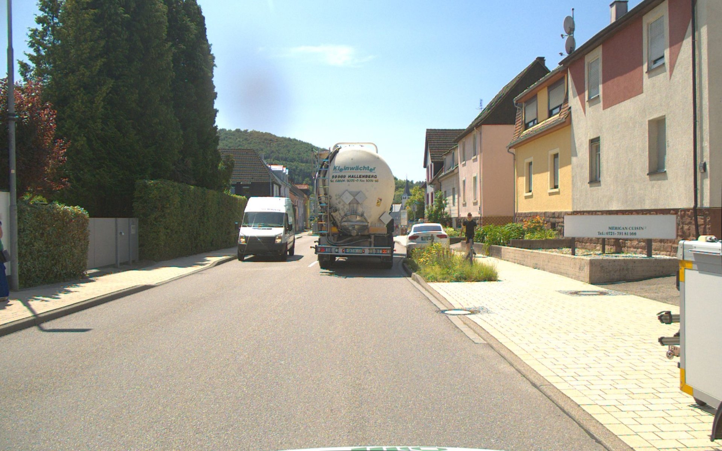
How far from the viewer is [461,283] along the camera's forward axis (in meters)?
14.5

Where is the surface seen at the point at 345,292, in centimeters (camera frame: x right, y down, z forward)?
(-47, 148, 1332)

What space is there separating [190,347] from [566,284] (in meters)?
9.44

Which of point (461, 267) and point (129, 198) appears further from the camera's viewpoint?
point (129, 198)

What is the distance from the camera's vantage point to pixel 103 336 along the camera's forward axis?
26.9 ft

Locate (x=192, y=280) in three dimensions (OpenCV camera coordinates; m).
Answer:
(-4.75, 1.51, 16.53)

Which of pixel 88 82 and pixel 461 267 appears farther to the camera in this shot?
pixel 88 82

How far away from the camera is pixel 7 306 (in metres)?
10.1

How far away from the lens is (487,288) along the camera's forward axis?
13487 mm

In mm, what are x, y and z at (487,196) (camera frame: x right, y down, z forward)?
(7849, -1551, 39330)

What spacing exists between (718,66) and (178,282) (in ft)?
46.5

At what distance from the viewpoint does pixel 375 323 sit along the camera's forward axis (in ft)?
30.1

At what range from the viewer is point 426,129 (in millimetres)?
64867

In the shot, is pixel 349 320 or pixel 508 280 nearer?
pixel 349 320

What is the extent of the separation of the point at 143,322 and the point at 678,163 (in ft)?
44.1

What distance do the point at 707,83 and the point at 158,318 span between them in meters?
13.1

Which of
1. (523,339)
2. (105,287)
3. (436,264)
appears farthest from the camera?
(436,264)

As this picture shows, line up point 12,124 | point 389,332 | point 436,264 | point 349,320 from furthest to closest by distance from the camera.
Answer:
1. point 436,264
2. point 12,124
3. point 349,320
4. point 389,332

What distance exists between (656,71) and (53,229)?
15886 millimetres

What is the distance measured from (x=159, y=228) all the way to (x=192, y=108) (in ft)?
32.6

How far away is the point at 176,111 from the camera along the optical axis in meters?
27.6

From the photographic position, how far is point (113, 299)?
12.1 metres

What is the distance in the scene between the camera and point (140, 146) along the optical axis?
76.1 ft
